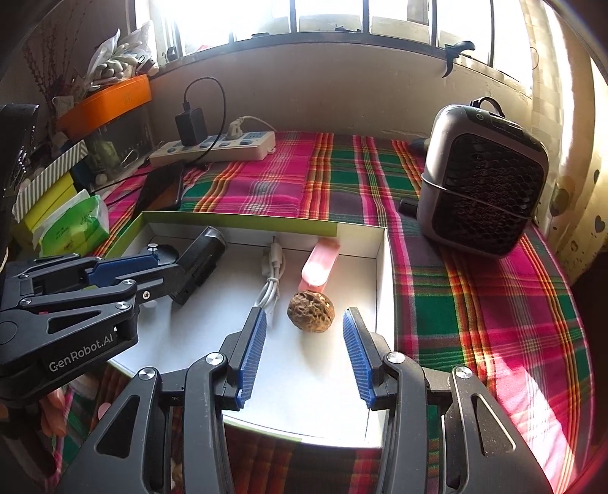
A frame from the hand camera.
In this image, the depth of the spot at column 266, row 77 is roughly 38 centimetres.
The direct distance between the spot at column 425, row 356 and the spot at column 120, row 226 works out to 38 centimetres.
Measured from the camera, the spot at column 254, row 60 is 35 centimetres away.
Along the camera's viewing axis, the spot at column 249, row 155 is 34 centimetres out.
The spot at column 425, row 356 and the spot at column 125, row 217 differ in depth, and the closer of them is the spot at column 425, row 356.
